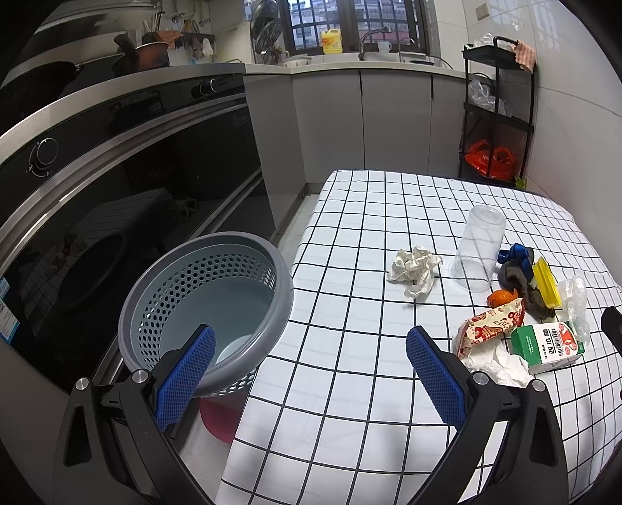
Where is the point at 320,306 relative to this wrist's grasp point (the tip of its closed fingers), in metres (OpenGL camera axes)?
(0.011, -0.019, -0.146)

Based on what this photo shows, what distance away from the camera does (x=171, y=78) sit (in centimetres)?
33.4

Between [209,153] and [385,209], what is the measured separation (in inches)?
18.54

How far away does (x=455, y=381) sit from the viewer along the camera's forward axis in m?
0.064

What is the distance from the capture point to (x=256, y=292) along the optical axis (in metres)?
0.434

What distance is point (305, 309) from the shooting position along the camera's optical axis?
273mm

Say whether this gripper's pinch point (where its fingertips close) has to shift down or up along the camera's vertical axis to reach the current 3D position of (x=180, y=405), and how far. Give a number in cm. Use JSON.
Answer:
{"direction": "down", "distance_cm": 2.0}

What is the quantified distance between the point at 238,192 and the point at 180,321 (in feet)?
1.532

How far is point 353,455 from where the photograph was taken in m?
0.147

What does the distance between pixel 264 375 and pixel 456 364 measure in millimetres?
191

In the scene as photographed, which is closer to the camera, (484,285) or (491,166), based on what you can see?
(484,285)

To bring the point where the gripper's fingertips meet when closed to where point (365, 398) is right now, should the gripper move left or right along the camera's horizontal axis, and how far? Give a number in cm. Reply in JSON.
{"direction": "right", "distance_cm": 5.0}

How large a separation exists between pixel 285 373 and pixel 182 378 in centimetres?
16.0

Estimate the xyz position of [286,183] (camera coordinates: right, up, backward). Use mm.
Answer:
(-117, 369, -1095)

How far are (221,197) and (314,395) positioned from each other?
0.596 metres

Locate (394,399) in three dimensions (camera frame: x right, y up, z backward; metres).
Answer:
(0.077, -0.128, -0.182)

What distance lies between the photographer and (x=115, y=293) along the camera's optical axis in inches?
12.96

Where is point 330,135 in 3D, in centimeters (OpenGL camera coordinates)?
(10.4, 66.8, -115.4)

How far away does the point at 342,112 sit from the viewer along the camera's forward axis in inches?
41.41

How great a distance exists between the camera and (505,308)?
20.0cm

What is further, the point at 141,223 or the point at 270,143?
the point at 270,143

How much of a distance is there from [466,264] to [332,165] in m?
1.159

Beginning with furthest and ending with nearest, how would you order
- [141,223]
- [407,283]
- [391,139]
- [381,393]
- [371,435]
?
1. [391,139]
2. [141,223]
3. [407,283]
4. [381,393]
5. [371,435]

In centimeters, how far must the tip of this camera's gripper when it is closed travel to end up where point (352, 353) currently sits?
12.1

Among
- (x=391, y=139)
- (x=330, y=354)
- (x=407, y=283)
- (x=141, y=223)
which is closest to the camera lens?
(x=330, y=354)

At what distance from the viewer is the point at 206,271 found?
0.409 m

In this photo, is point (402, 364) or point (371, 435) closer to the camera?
point (371, 435)
